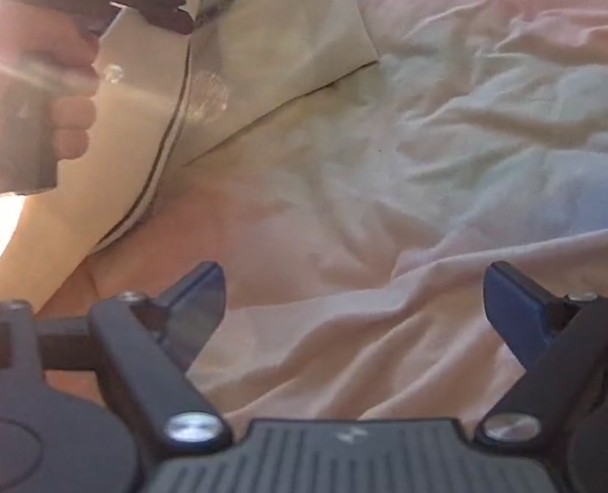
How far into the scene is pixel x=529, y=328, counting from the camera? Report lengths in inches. Approximately 4.0 inches.
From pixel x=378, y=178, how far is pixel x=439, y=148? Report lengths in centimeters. Approximately 3.9 centimeters.
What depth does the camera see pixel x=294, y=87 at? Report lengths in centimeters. Approximately 39.4 centimeters.
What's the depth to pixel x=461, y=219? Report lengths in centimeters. Approximately 26.1 centimeters.
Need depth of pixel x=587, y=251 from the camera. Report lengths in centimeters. Approximately 20.0 centimeters.
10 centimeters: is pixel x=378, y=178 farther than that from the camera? Yep.
